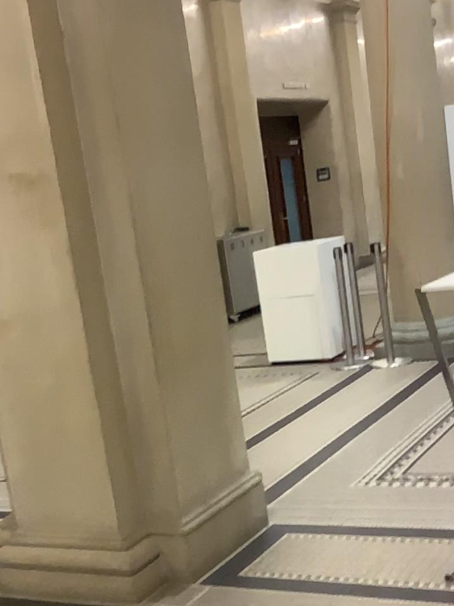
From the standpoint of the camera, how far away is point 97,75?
13.0 ft

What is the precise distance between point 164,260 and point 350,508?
1.52m

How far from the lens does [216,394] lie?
4410 mm

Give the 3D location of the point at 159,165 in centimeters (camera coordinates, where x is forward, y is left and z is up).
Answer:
(412, 27, 55)

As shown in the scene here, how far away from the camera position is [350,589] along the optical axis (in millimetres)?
3828

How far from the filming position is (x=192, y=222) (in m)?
4.32

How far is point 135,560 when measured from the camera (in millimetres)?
4047

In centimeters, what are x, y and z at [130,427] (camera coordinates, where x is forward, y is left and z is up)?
(405, 39, -50)

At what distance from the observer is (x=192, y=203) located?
431 cm

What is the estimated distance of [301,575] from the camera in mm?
4036

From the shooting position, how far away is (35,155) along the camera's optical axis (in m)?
3.89

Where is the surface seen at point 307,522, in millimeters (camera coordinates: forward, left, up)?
(4629, -368, -1007)

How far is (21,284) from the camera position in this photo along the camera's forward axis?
395 cm
